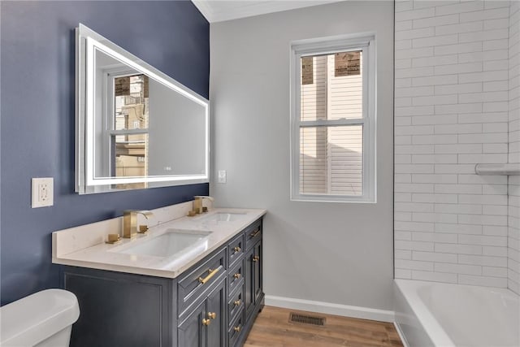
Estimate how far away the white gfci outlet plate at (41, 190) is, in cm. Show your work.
Edge pixels: (42, 177), (42, 207)
Actual size: about 12.6 cm
Apparent size = 207 - 177 = 30 px
Focal length: about 260 px
Depth = focal length * actual size / apparent size = 260 * 12.6 / 30 = 109.2 cm
